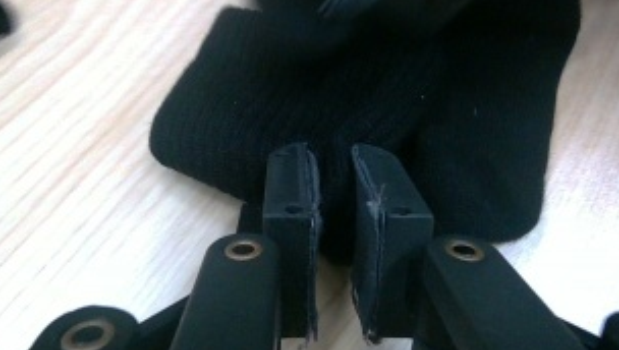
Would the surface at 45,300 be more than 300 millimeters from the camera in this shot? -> nope
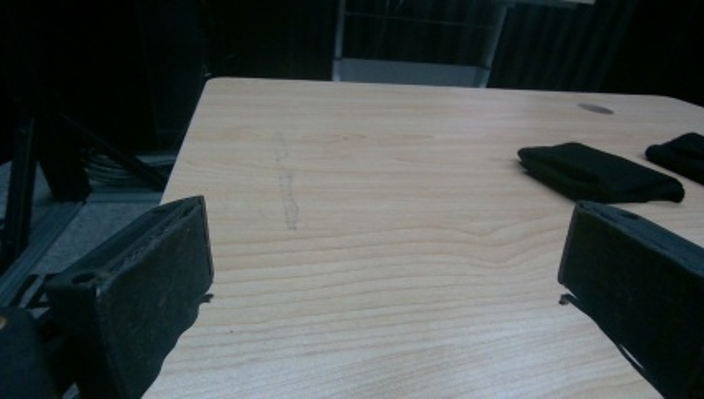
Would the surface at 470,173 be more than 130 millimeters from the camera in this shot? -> yep
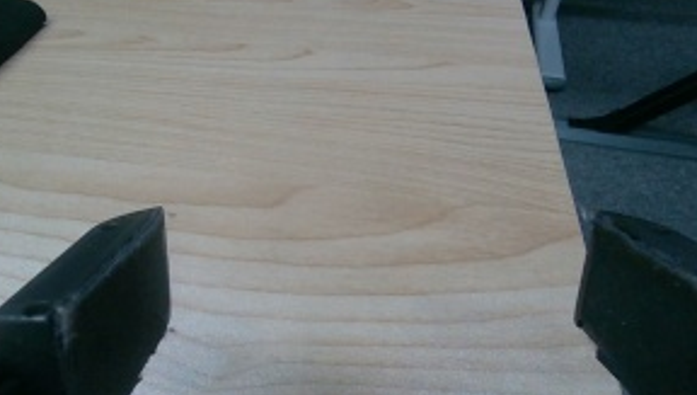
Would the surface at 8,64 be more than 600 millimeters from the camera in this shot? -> nope
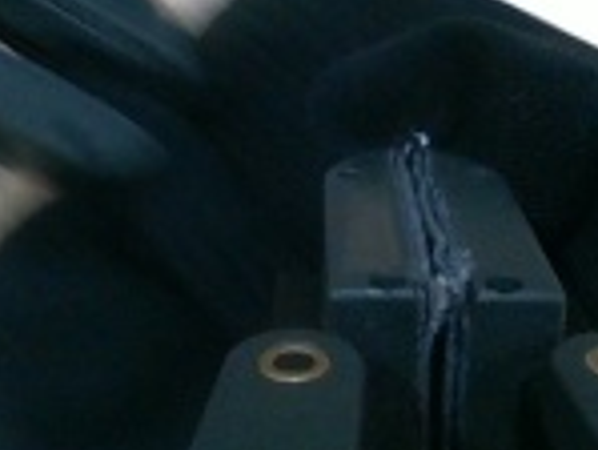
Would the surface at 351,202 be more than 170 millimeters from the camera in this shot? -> nope
